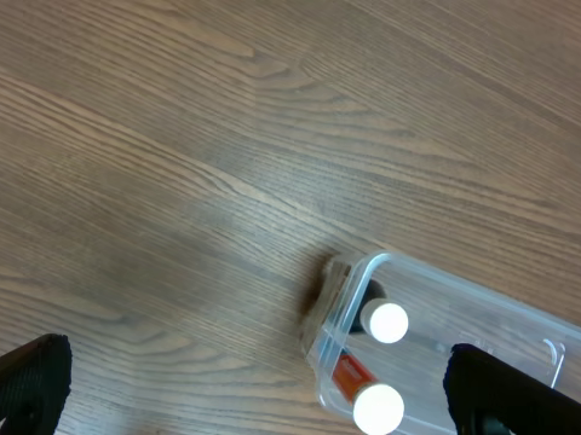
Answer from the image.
What distance is the point at (452, 407) from the camera at? Measure in centimeters. -> 9.7cm
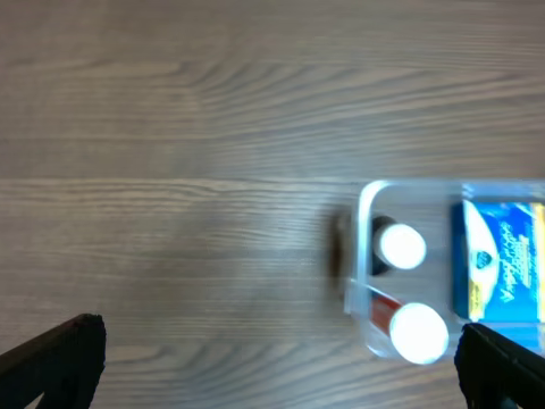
What distance is the point at (396, 278) from the camera at? Measure in centimeters. -> 36.9cm
